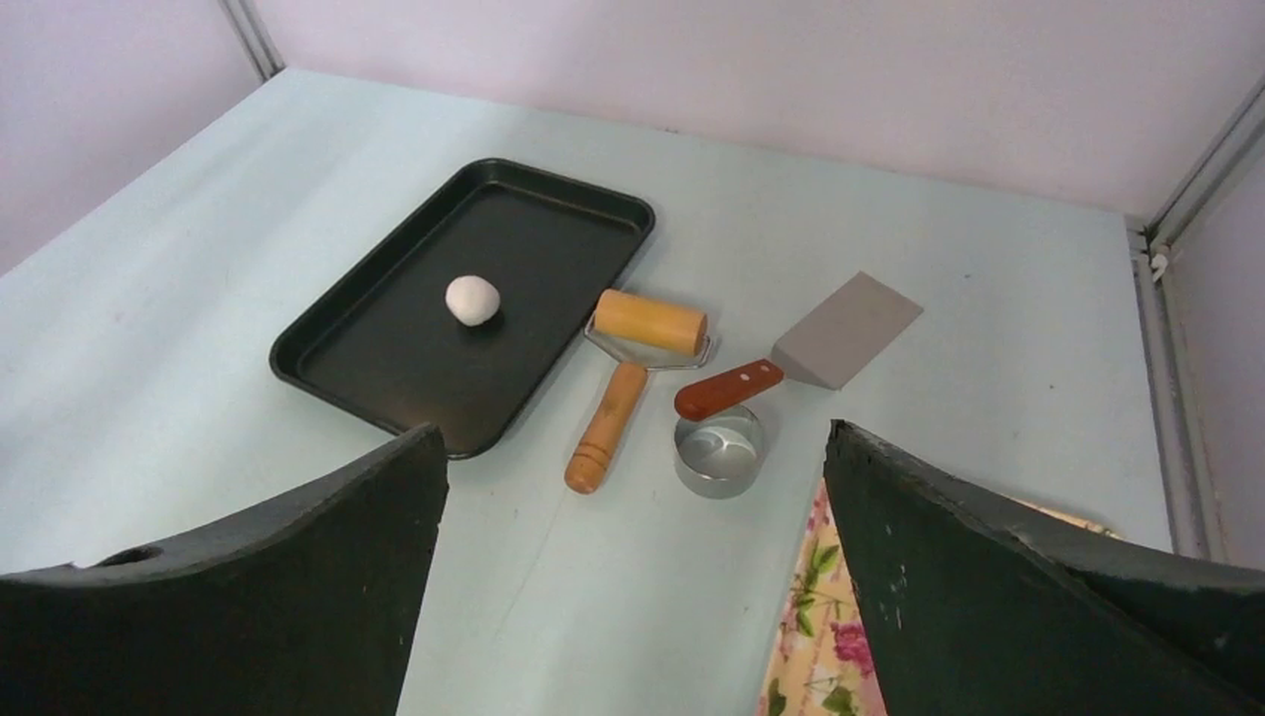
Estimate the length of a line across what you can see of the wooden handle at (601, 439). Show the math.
Actual size ≈ 11.7 cm
Edge pixels: (576, 491), (638, 365)
Size in the image = sqrt((638 - 576)^2 + (491 - 365)^2) = 140 px
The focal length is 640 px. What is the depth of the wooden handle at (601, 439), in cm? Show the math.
Depth = focal length * actual size / size in the image = 640 * 11.7 / 140 = 53.5 cm
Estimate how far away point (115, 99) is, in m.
0.791
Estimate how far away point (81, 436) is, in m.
0.549
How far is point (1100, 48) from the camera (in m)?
0.567
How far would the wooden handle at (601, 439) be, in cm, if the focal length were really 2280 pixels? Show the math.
Depth = focal length * actual size / size in the image = 2280 * 11.7 / 140 = 190.5 cm
